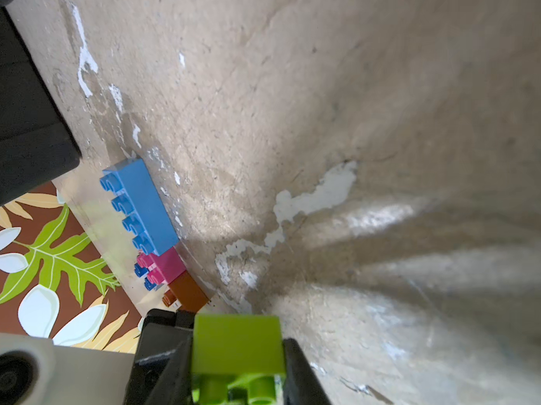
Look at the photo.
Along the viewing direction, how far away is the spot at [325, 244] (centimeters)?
Close to 9.9 centimeters.
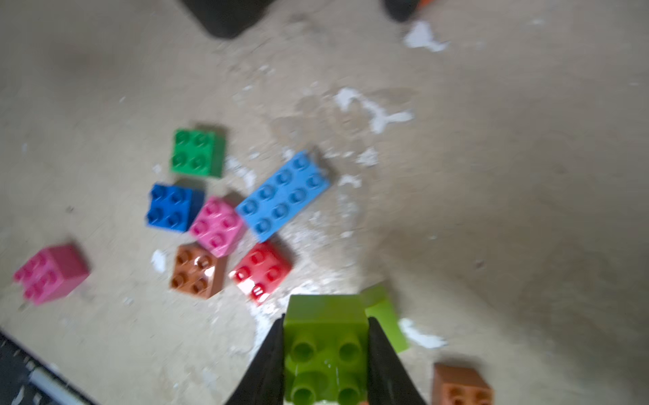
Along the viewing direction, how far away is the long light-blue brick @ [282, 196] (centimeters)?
Close to 16.4 centimeters.
